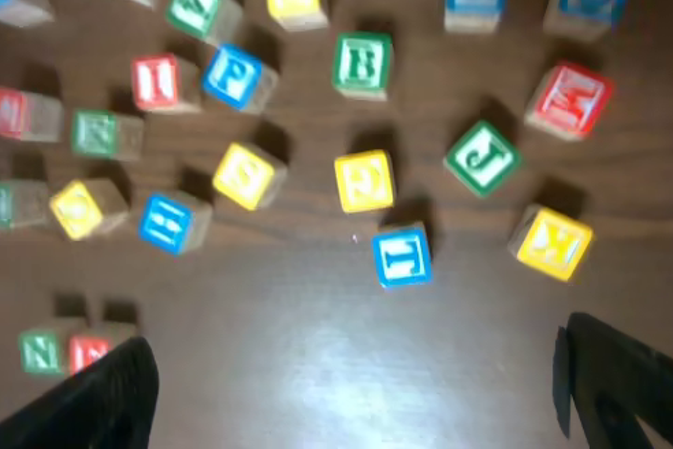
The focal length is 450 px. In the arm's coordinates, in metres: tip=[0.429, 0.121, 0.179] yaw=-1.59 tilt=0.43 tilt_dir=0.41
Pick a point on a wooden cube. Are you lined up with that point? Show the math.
Wooden cube: at (89, 207)
Spot straight below the gripper: (399, 252)
Error right in the image ≈ -0.203 m
Error up in the image ≈ 0.021 m
Image right, in the arm's axes = (cos(yaw), sin(yaw)) = (cos(-1.59), sin(-1.59)) = (-0.019, -1.000)
Image up, in the arm's axes = (-sin(yaw), cos(yaw)) = (1.000, -0.019)
Move = error right · image right + error up · image up = -0.203 · (-0.019, -1.000) + 0.021 · (1.000, -0.019) = (0.025, 0.203) m
Target = tip + move = (0.429, 0.121) + (0.025, 0.203) = (0.454, 0.324) m
Distance to move = √(0.025² + 0.203²) = 0.205 m
Lined up (within 0.02 m)? 0.205 ≥ 0.02, so no
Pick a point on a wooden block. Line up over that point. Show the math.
Wooden block: at (550, 241)
Spot straight below the gripper: (399, 252)
Error right in the image ≈ 0.081 m
Error up in the image ≈ 0.009 m
Image right, in the arm's axes = (cos(yaw), sin(yaw)) = (cos(-1.59), sin(-1.59)) = (-0.019, -1.000)
Image up, in the arm's axes = (-sin(yaw), cos(yaw)) = (1.000, -0.019)
Move = error right · image right + error up · image up = 0.081 · (-0.019, -1.000) + 0.009 · (1.000, -0.019) = (0.007, -0.081) m
Target = tip + move = (0.429, 0.121) + (0.007, -0.081) = (0.436, 0.040) m
Distance to move = √(0.007² + (-0.081)²) = 0.081 m
Lined up already (within 0.02 m)? 0.081 ≥ 0.02, so no
